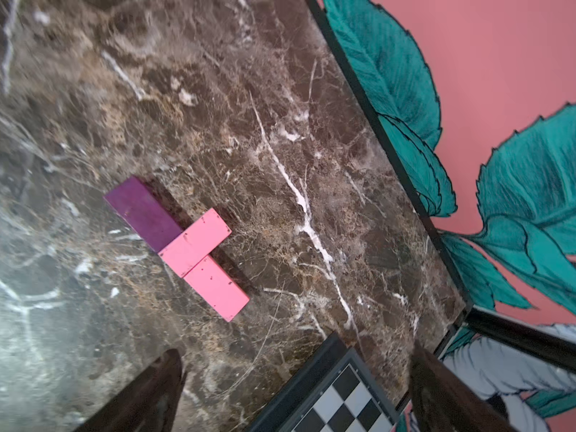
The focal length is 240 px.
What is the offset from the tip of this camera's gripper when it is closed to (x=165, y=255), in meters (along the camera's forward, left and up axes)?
(0.124, 0.112, 0.020)

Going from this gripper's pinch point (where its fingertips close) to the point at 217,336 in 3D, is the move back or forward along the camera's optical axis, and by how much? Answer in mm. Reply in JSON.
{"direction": "forward", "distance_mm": 156}

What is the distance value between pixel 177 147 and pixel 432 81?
0.911 feet

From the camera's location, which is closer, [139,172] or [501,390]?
[139,172]

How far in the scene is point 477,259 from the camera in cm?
36.9

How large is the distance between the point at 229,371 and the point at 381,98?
360 millimetres

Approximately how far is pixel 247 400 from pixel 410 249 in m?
0.274

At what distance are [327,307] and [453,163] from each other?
0.233 metres

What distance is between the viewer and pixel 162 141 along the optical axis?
22.9 centimetres

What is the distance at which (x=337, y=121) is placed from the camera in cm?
29.5

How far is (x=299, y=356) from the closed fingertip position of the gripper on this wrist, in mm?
216

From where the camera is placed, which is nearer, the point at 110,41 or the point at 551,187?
the point at 110,41

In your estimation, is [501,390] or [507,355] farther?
[507,355]

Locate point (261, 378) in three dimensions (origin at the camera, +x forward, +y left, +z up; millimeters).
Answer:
(267, 29, -168)

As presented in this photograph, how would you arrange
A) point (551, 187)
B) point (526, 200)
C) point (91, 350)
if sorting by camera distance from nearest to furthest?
point (91, 350)
point (551, 187)
point (526, 200)

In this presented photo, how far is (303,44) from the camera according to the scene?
27.7 cm

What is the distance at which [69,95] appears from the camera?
0.668 ft

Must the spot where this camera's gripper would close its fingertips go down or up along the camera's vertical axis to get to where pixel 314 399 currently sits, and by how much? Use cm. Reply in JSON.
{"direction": "down", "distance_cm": 12.5}

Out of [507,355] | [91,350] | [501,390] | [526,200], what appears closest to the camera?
[91,350]

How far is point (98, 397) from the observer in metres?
0.213

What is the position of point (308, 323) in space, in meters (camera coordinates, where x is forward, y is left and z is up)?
(0.286, -0.025, -0.119)

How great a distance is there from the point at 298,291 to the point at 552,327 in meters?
0.384

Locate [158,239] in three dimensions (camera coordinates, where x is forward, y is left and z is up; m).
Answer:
(0.216, 0.114, -0.019)

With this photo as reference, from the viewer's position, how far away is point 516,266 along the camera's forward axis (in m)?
0.325

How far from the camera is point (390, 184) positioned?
327 millimetres

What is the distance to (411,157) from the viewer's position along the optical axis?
0.345 metres

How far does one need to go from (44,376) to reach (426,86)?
0.446 m
